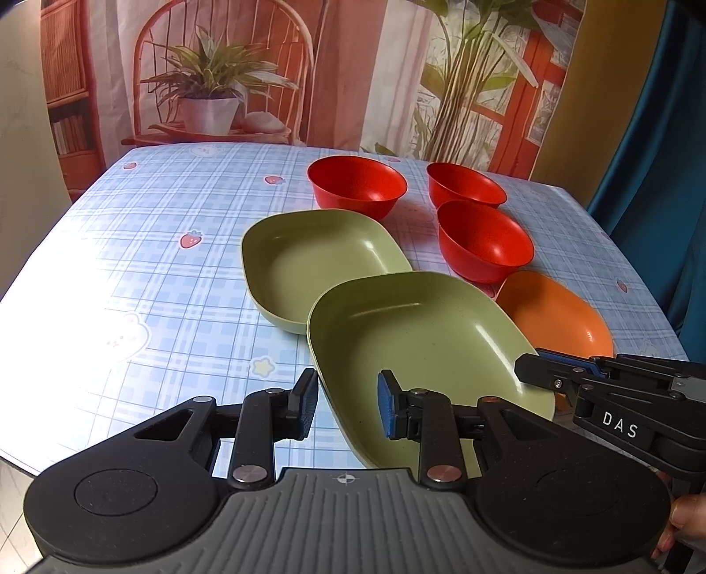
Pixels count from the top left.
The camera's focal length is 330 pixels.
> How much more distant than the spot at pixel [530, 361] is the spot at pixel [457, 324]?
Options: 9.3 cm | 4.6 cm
4.6 cm
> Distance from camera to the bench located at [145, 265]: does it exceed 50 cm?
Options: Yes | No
No
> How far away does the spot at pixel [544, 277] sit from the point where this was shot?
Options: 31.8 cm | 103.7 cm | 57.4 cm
31.8 cm
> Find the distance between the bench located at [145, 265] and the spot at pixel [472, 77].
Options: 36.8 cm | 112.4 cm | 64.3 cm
64.3 cm
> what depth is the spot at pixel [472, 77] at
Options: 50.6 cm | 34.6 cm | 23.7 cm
50.6 cm
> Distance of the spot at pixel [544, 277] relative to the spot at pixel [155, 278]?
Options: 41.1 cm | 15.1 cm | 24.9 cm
41.1 cm
